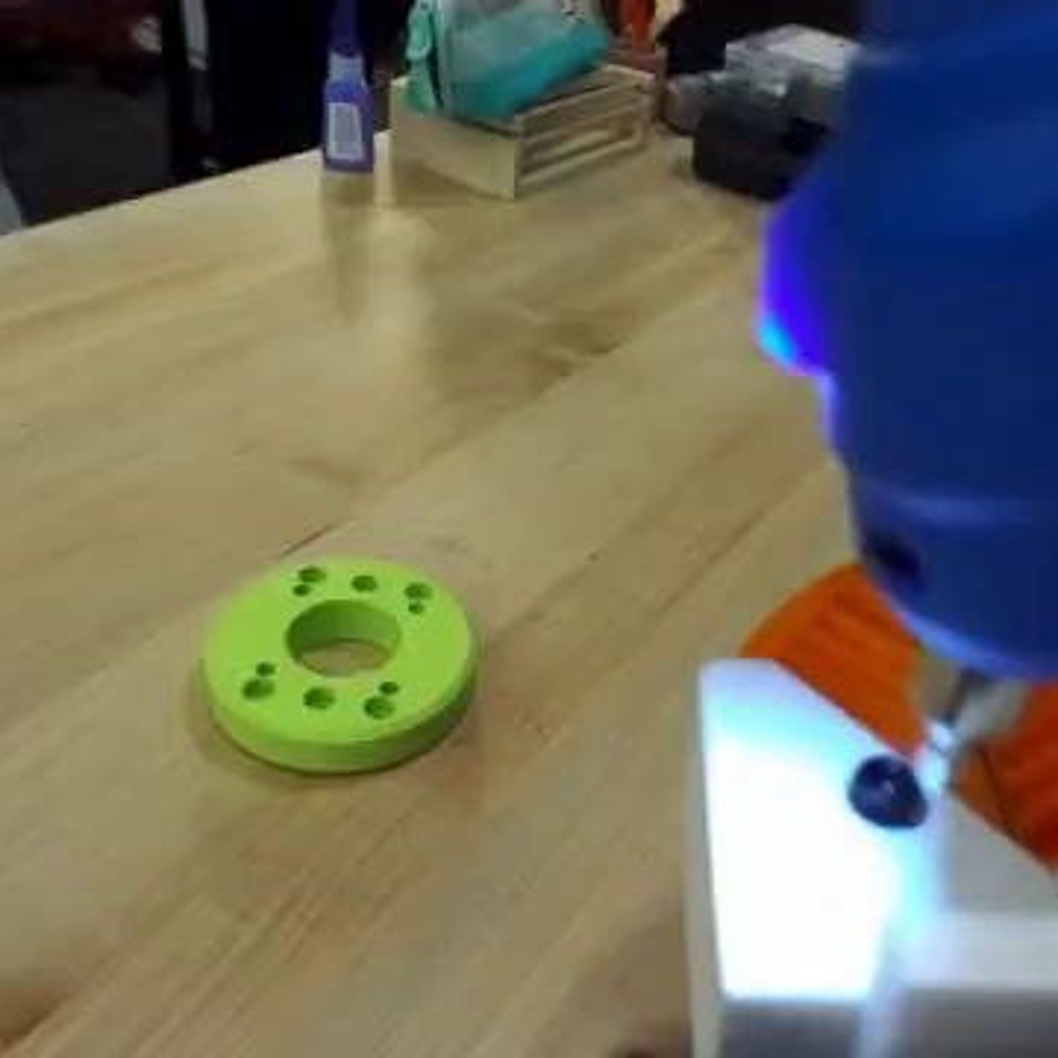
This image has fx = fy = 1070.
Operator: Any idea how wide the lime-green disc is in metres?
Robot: 0.085
